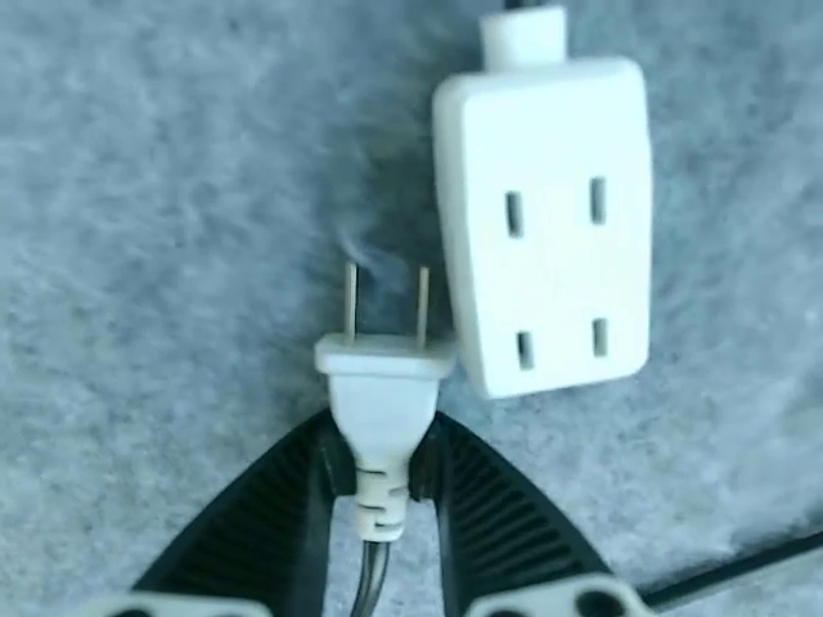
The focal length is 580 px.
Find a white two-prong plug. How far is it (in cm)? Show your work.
Location: (382, 386)
Edges: (328, 385), (433, 417)
Size in pixels = √((433 − 328)² + (417 − 385)²) = 110 px
True size ≈ 1.9 cm
Distance = focal length × true size ÷ size in pixels = 580 × 1.9 ÷ 110 = 10.0 cm
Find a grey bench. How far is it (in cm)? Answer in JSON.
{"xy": [156, 192], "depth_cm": 9.4}
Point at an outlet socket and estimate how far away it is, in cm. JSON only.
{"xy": [548, 225], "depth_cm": 8.1}
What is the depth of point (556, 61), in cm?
7.9
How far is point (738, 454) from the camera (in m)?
0.118
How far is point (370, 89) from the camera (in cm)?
8.9
